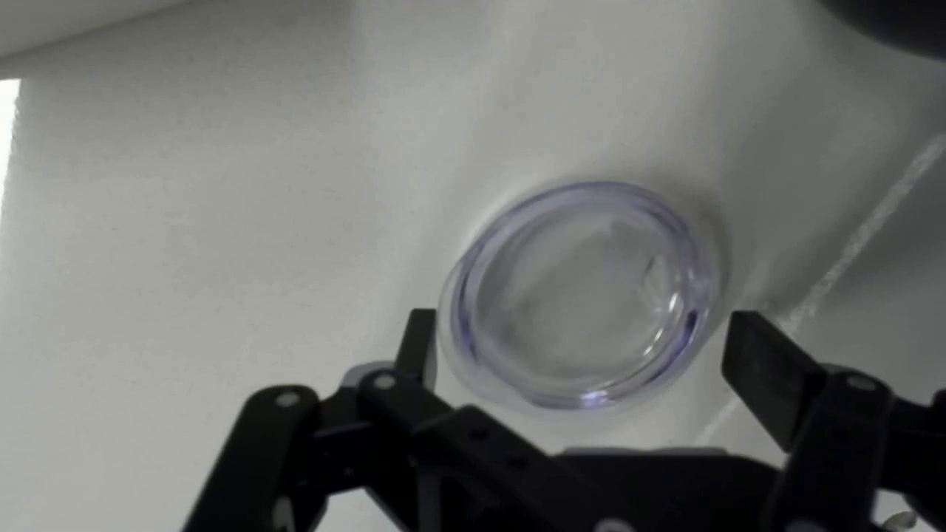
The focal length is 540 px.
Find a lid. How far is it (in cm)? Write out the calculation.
Pixel: (576, 295)
Opposite edges: (451, 354), (704, 241)
Size in pixels = √((704 - 451)² + (354 - 241)²) = 277 px
True size ≈ 8.9 cm
Distance from the camera = focal length · true size / size in pixels = 540 · 8.9 / 277 = 17.4 cm
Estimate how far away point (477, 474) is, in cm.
8.2
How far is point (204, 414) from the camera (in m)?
0.19
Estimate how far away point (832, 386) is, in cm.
11.4
